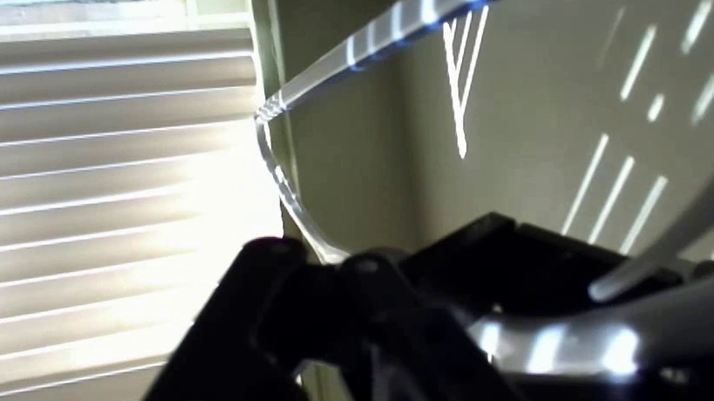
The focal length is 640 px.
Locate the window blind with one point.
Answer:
[46,198]

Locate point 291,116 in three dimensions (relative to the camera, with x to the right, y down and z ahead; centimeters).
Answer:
(-4.5, -5.8, 44.0)

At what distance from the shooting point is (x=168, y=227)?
17.29 inches

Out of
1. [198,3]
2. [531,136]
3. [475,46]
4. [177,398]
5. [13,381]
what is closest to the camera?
[177,398]

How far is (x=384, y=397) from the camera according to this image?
4.61 inches

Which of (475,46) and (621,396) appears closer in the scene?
(621,396)

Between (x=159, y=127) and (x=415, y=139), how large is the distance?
176 mm

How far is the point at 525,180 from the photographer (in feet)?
1.003

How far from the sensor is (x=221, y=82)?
0.455 m

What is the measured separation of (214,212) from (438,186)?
0.513 feet

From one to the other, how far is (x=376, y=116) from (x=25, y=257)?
246 mm

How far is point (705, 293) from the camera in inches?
4.48

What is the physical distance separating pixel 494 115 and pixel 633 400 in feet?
0.809

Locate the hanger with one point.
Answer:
(378, 38)

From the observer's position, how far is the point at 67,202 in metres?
0.423

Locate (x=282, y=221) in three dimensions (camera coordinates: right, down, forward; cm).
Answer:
(-5.0, 1.4, 43.4)

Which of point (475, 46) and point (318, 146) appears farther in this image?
point (318, 146)

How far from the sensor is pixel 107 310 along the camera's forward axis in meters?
0.424

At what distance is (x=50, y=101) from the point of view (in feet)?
1.388
